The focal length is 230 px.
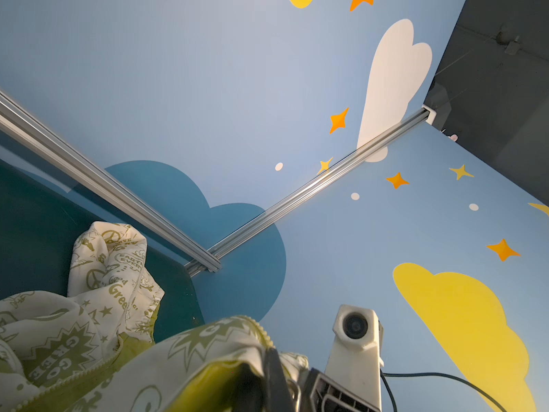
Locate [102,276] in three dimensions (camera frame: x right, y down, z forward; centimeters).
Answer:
(-25.2, 9.6, 31.4)

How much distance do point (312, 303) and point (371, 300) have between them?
152mm

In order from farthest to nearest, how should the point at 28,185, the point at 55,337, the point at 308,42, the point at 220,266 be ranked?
the point at 220,266
the point at 308,42
the point at 28,185
the point at 55,337

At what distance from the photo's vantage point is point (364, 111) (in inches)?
26.37

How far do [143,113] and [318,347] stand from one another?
2.036ft

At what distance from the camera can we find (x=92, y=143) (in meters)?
0.368

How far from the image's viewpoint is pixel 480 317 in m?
0.546

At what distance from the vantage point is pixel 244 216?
0.715 meters

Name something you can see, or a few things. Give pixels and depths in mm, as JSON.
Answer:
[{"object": "printed fabric", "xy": [54, 342], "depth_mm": 190}]

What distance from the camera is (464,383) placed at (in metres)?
0.498

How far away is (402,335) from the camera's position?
0.558 meters

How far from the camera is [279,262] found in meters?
0.701

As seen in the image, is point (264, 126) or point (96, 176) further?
point (264, 126)

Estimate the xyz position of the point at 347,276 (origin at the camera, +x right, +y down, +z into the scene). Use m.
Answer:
(0.199, 0.188, 0.643)

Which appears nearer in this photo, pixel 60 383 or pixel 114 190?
pixel 60 383

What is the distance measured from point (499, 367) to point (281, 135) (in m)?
0.675

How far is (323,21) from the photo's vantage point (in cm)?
44.1

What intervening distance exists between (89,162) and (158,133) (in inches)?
4.63
